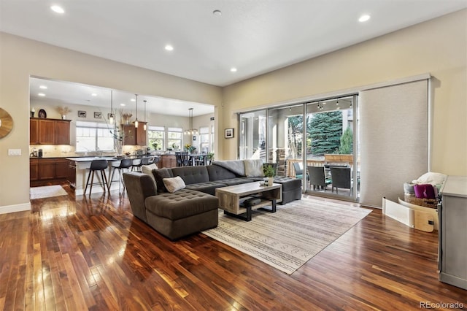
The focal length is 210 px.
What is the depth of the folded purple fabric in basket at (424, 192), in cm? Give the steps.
Opposite edges: (414, 191), (435, 191)
Real span ~ 33.7 cm
Apparent span = 435 - 414 = 21 px
Distance from the camera = focal length * real span / apparent span = 210 * 33.7 / 21 = 337.0 cm
